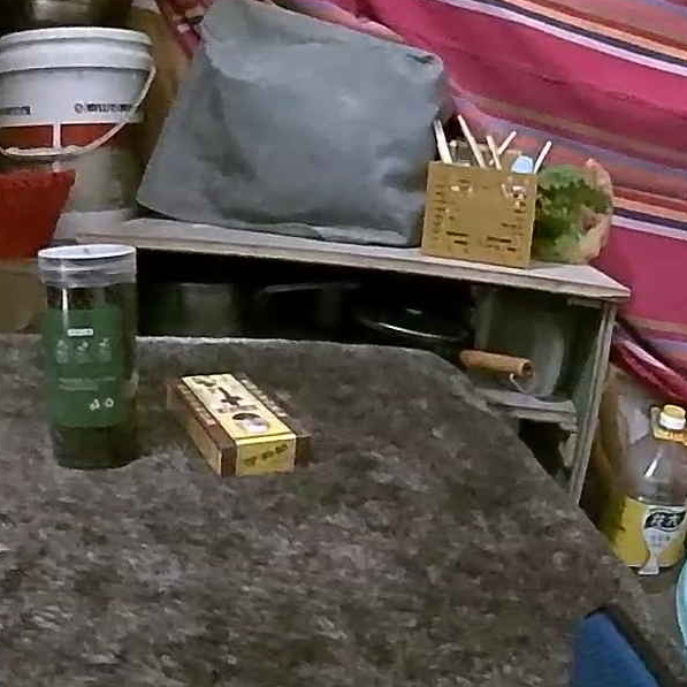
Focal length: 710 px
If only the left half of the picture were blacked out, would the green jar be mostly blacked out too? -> yes
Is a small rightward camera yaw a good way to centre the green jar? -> no
